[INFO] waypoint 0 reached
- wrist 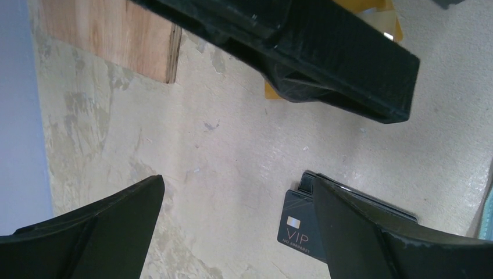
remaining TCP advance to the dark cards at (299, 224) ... 0.3 inches
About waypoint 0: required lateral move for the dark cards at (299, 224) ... right
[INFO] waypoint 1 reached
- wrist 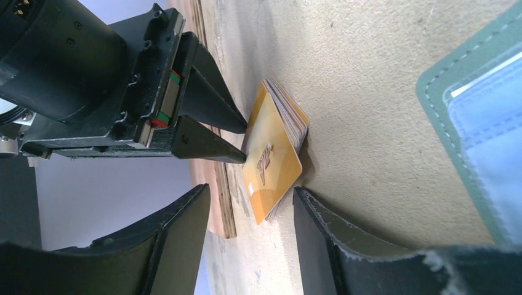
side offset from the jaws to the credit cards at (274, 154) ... right by 0.5 inches
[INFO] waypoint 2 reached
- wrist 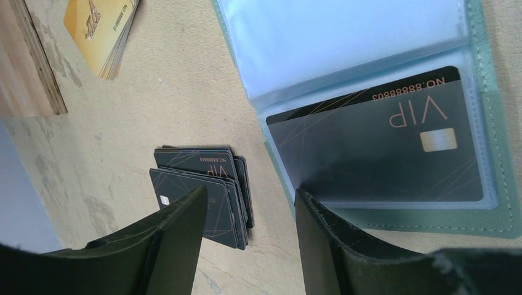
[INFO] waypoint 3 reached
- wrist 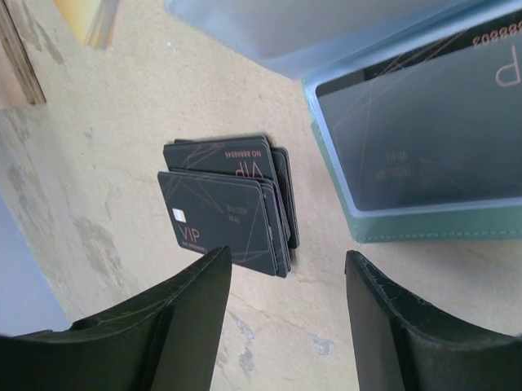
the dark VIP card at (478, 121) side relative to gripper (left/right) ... right
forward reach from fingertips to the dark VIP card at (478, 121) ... 0.3 inches
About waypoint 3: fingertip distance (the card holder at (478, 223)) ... 2.9 inches
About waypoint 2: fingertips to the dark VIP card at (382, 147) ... 2.8 inches
